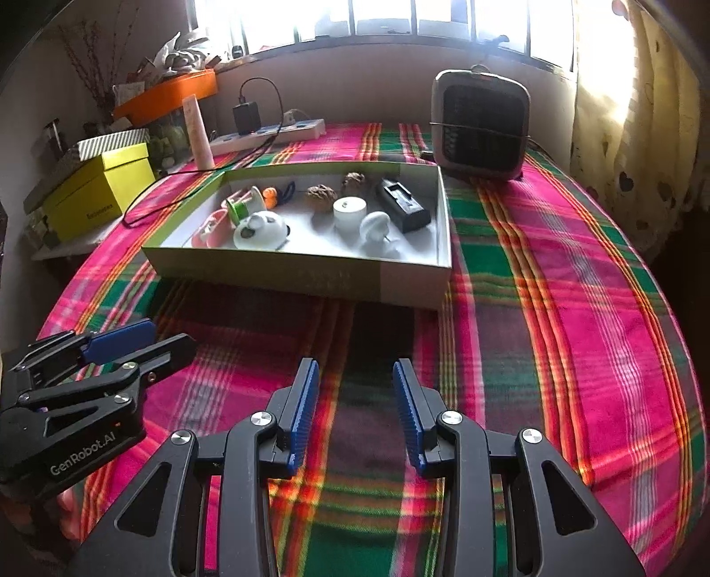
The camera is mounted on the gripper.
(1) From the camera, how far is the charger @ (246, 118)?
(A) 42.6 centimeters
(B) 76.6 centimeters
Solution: A
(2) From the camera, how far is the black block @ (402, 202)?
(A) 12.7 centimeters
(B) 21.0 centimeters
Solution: B
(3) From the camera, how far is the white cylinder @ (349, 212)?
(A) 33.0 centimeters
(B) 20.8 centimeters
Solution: B
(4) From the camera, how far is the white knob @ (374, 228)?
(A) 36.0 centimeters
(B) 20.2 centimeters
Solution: B
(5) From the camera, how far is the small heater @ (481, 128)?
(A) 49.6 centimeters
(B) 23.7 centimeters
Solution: B
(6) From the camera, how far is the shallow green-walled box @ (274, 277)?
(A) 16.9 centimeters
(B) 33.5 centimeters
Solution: A
